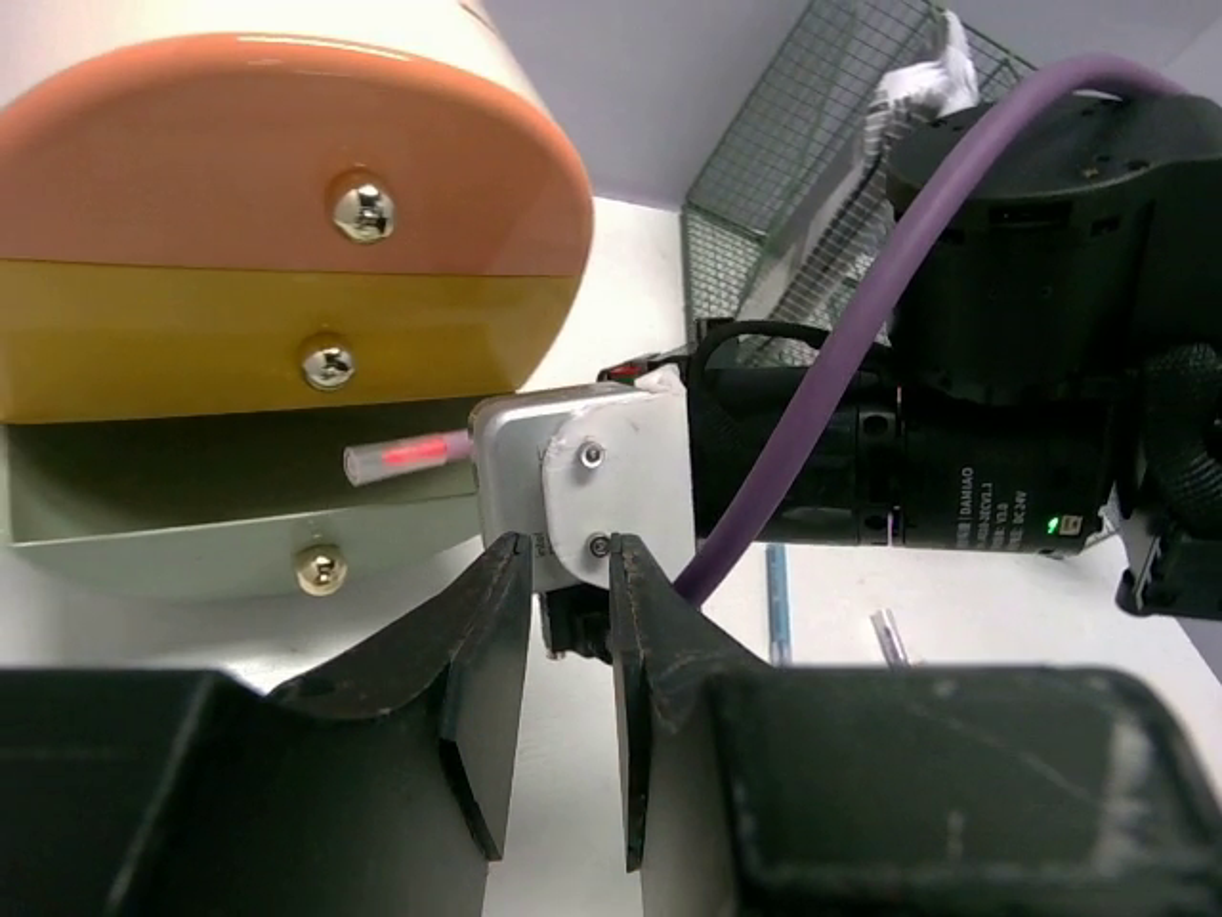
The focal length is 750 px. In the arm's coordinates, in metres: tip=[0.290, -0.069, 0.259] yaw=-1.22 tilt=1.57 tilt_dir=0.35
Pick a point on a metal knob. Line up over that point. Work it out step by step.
Metal knob: pixel (363, 214)
Spot straight below the gripper: (558, 564)
Error right in the image ≈ -0.060 m
Error up in the image ≈ 0.130 m
Image right, in the arm's axes = (cos(yaw), sin(yaw)) = (cos(-1.22), sin(-1.22)) = (0.344, -0.939)
Image up, in the arm's axes = (-sin(yaw), cos(yaw)) = (0.939, 0.344)
Move = error right × image right + error up × image up = -0.060 × (0.344, -0.939) + 0.130 × (0.939, 0.344) = (0.101, 0.101) m
Goal = tip + move = (0.290, -0.069) + (0.101, 0.101) = (0.391, 0.032) m
Length of the move = √(0.101² + 0.101²) = 0.143 m
Already lined up (within 0.02 m)? 0.143 ≥ 0.02, so no
